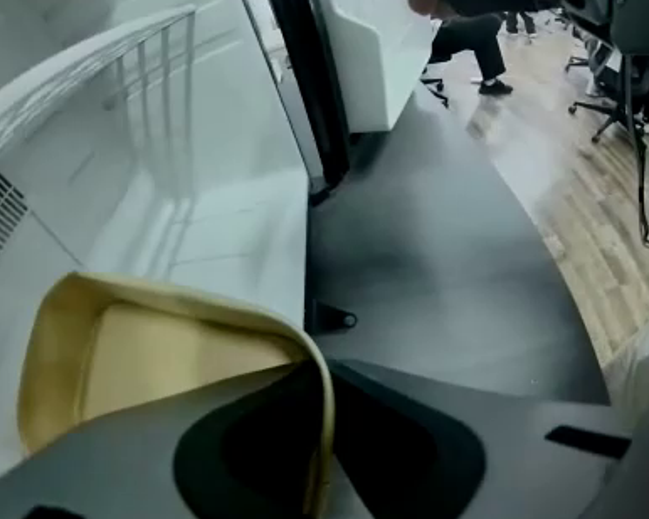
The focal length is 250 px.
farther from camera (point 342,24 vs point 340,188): point 340,188
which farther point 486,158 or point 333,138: point 486,158
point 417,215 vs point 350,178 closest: point 417,215
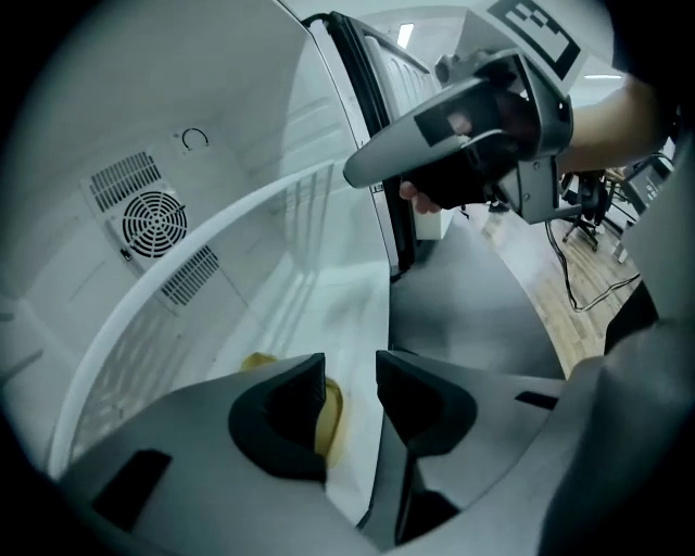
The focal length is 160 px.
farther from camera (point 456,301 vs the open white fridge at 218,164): point 456,301
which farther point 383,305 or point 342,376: point 383,305
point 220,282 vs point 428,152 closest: point 428,152
